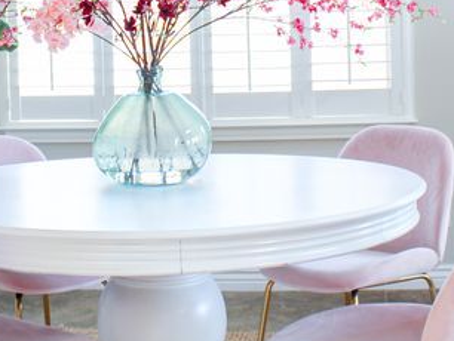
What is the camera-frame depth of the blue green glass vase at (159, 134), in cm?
250.2
